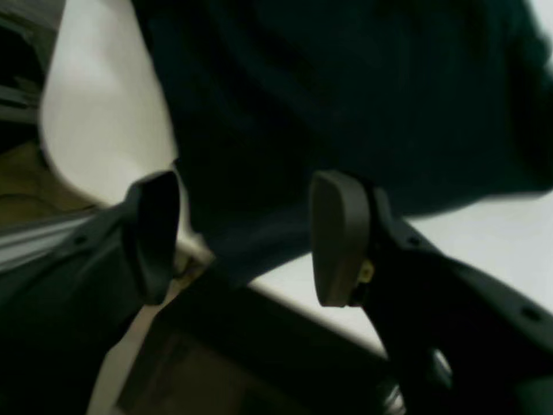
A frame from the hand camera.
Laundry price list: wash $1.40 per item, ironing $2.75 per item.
From where this photo was taken, how far away is the black t-shirt at pixel (339, 97)? [cm]
18.5

Compute the depth of point (253, 154) in camera coordinates. [cm]
19.2

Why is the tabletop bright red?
The tabletop isn't red; it is white.

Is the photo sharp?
No, it's rather blurry.

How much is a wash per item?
A wash costs $1.40 per item.

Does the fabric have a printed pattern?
No, it looks plain, with only faint folds visible.

Estimate how far the black t-shirt at pixel (339, 97) lies from point (292, 156) in the physical scene. [cm]
4.3

